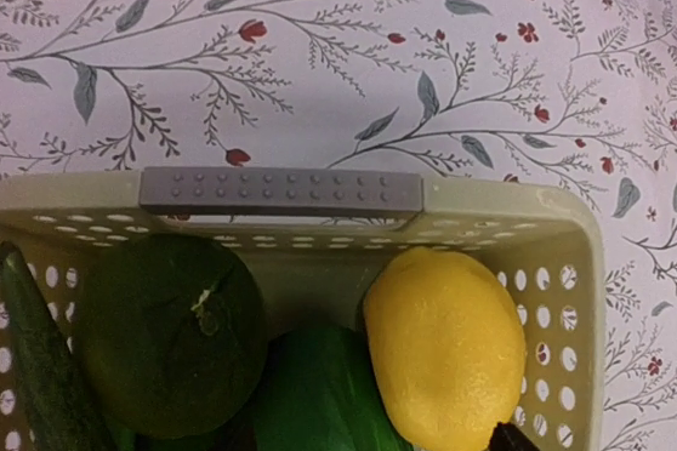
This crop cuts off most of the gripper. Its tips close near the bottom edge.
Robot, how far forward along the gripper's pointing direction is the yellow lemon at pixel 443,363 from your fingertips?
3.8 cm
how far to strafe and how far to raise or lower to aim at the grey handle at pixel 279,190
left by 2.5 cm; up by 5.1 cm
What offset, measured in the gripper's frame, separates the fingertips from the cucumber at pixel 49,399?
left by 9.7 cm; up by 0.4 cm; back by 0.2 cm
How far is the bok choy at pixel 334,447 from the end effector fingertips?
5.0 cm
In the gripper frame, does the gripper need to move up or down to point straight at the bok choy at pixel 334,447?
down
